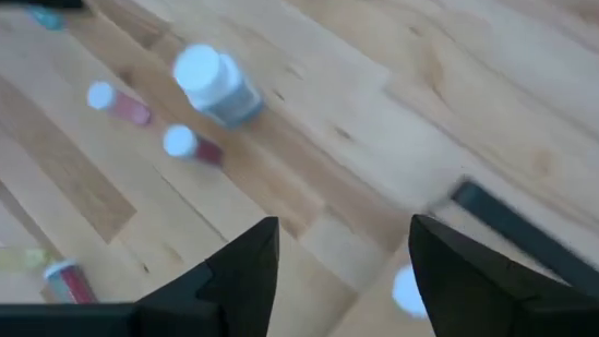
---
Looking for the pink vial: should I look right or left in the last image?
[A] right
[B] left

[B]

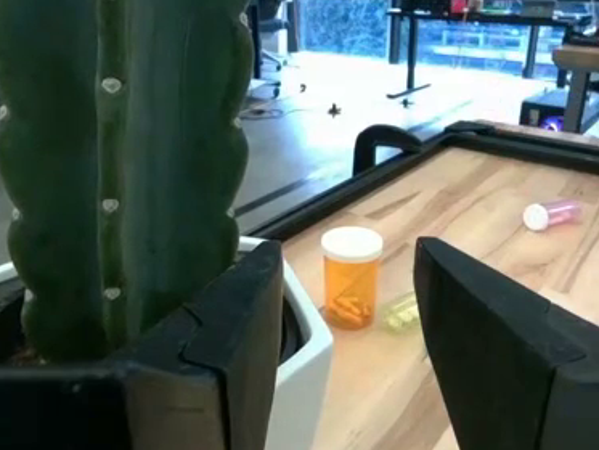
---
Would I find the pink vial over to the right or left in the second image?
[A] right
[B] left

[A]

